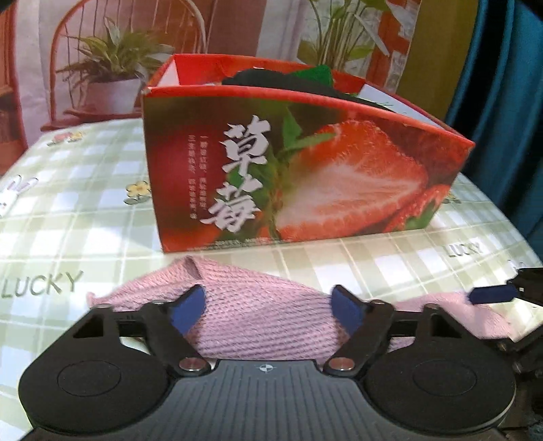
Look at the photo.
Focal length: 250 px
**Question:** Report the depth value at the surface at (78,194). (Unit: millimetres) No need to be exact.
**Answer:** 224mm

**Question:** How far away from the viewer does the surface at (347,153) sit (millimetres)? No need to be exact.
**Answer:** 167mm

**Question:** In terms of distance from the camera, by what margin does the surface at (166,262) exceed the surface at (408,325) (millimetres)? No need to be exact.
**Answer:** 103mm

